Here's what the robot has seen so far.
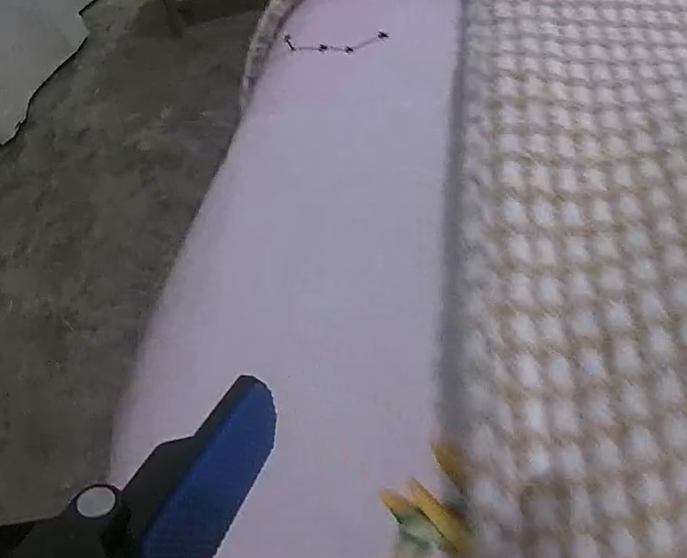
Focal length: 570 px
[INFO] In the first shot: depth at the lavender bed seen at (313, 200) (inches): 9.1
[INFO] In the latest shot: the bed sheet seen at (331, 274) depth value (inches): 8.4
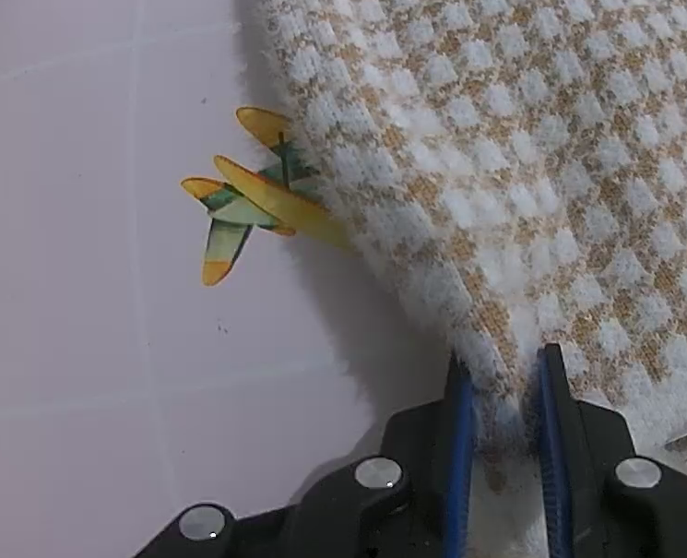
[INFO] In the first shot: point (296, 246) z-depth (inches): 8.8
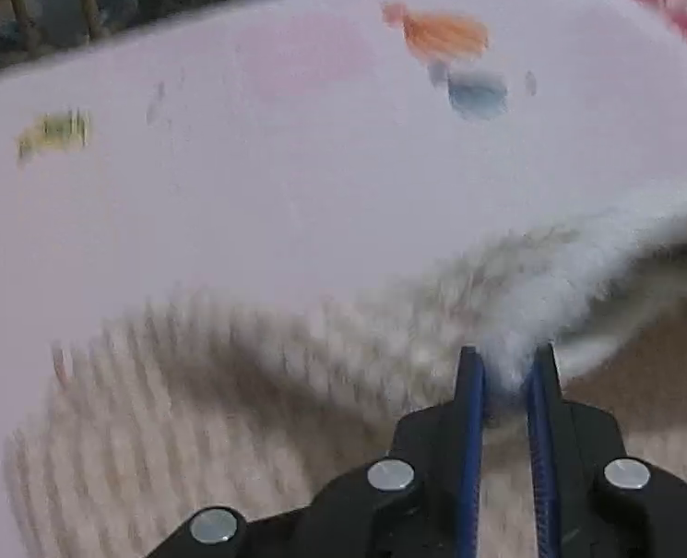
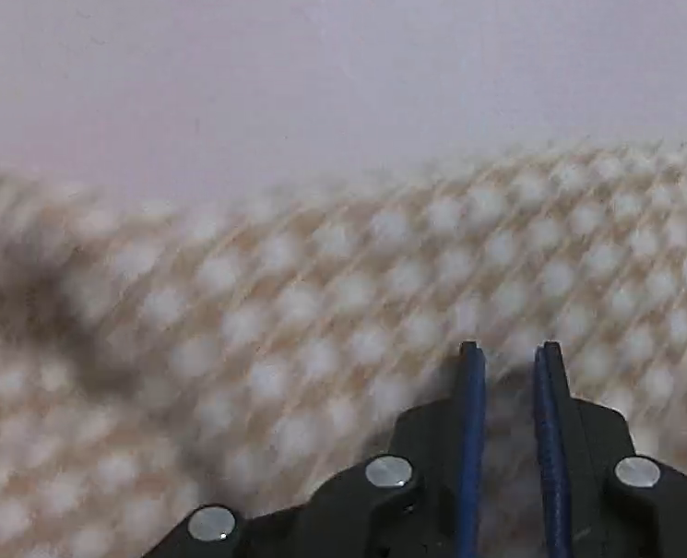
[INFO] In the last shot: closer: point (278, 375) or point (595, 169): point (278, 375)
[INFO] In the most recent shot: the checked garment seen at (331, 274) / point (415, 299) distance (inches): 0.8
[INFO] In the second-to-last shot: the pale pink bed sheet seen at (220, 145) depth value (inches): 13.6
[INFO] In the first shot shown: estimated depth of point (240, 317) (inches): 8.5
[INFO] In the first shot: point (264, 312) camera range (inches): 8.5
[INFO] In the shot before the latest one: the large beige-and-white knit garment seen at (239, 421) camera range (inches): 8.5
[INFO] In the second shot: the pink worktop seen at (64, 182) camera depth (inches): 5.7
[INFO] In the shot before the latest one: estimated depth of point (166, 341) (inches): 9.1
